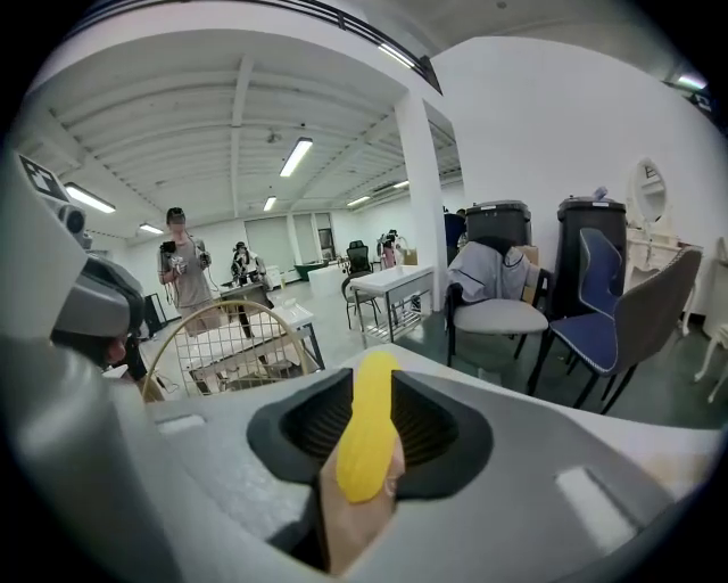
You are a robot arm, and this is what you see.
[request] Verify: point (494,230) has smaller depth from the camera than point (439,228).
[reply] yes
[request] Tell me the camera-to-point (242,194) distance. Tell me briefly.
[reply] Estimated at 329 centimeters.
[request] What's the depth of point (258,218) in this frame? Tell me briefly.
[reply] Point (258,218) sits about 483 centimeters away.
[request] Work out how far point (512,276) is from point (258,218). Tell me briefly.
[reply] The distance is about 634 centimeters.
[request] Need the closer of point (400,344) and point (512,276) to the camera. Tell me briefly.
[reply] Point (512,276).
